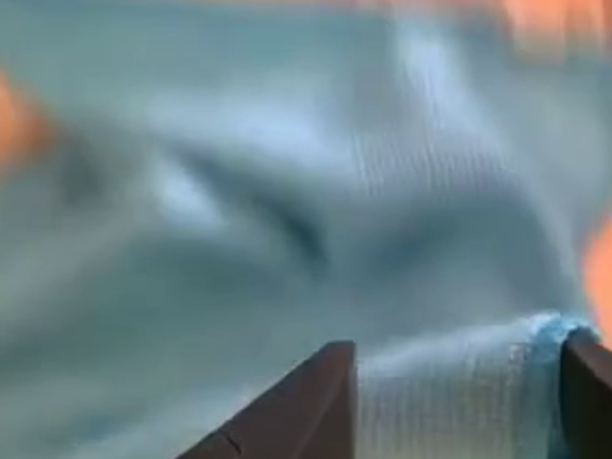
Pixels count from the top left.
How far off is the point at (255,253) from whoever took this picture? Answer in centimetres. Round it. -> Approx. 21 centimetres.
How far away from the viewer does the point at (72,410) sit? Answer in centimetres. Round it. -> Approx. 21 centimetres.
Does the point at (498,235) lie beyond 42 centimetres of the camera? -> No.
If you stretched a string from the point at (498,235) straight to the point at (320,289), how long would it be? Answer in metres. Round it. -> Approx. 0.05 metres.
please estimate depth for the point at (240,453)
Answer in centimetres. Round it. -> Approx. 7 centimetres.
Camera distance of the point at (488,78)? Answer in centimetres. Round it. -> Approx. 23 centimetres.
